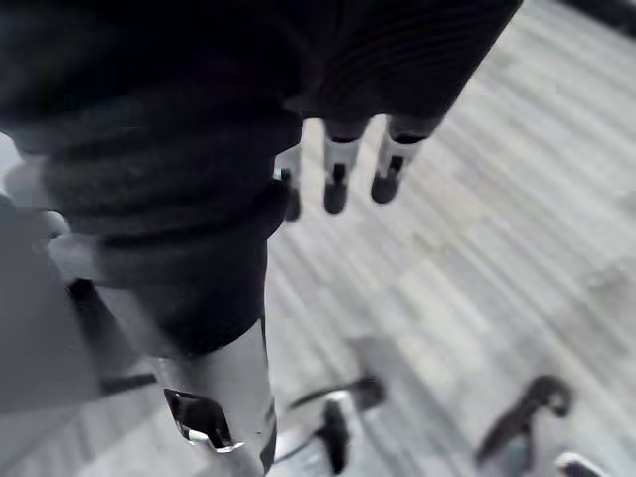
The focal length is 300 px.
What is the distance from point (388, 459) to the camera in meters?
0.57

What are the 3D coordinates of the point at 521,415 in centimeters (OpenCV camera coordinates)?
(36.7, 28.7, 51.8)

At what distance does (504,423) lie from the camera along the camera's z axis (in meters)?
0.52

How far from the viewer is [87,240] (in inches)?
2.42

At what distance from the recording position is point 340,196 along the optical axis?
0.634ft

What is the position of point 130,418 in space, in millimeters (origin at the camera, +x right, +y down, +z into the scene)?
(-483, 456, 811)

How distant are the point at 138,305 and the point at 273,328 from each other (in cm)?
67.6

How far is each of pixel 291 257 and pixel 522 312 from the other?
492 mm

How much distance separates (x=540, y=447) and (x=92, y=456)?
3.518ft

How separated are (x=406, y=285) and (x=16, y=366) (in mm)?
681

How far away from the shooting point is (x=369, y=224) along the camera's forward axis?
27.74 inches

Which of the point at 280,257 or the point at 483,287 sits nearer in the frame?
the point at 483,287

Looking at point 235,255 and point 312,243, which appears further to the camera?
point 312,243

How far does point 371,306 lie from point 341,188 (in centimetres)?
51.1

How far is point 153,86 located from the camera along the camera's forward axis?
0.136 ft

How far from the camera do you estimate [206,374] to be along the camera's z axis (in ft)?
0.30

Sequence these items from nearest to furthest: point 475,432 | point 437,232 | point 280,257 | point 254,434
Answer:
point 254,434 → point 475,432 → point 437,232 → point 280,257

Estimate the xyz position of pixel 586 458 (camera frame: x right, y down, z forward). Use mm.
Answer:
(447, 336, 469)

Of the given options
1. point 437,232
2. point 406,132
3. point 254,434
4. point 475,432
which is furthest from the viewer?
point 437,232

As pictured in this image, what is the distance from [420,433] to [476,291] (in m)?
0.29

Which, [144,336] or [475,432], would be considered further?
[475,432]

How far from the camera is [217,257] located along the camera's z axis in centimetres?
7.3

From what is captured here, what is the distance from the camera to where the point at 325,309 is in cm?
69.0
